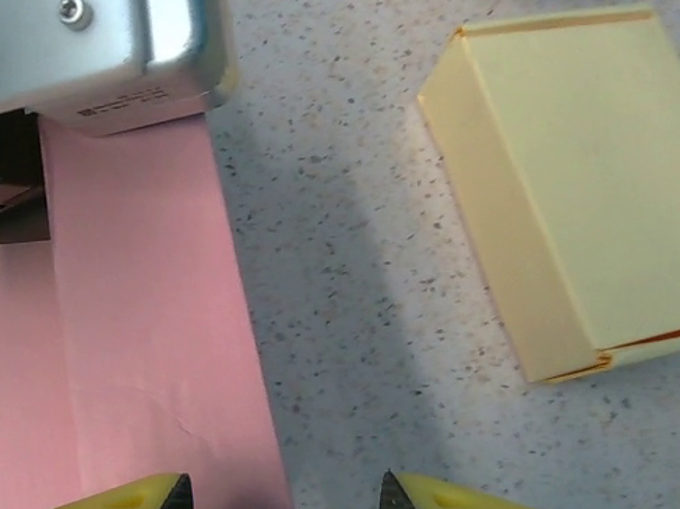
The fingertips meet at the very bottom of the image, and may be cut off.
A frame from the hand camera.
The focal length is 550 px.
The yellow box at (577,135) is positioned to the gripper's right.
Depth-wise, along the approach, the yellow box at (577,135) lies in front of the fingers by 159 mm.
